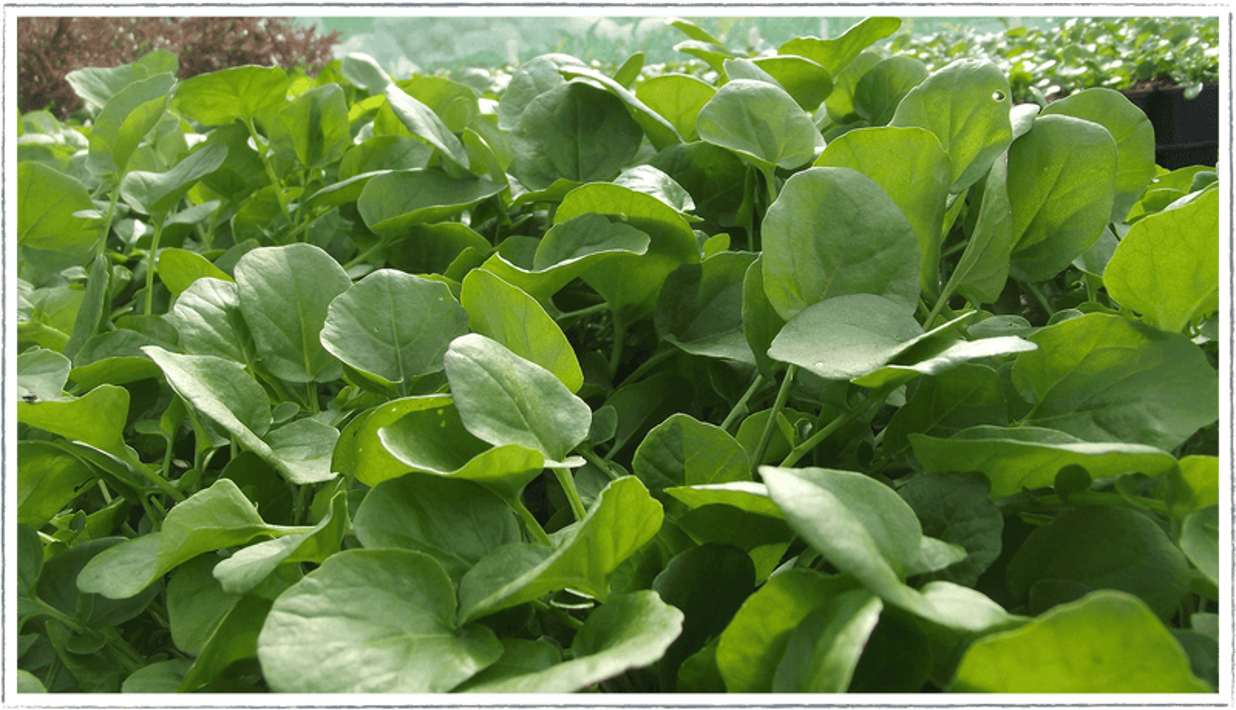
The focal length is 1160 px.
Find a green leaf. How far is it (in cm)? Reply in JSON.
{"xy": [1031, 457], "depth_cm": 30.2}
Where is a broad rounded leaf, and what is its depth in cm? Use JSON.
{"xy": [1083, 653], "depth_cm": 27.2}
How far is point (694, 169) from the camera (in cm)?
40.4
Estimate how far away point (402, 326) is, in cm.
34.9
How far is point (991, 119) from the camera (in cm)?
33.7
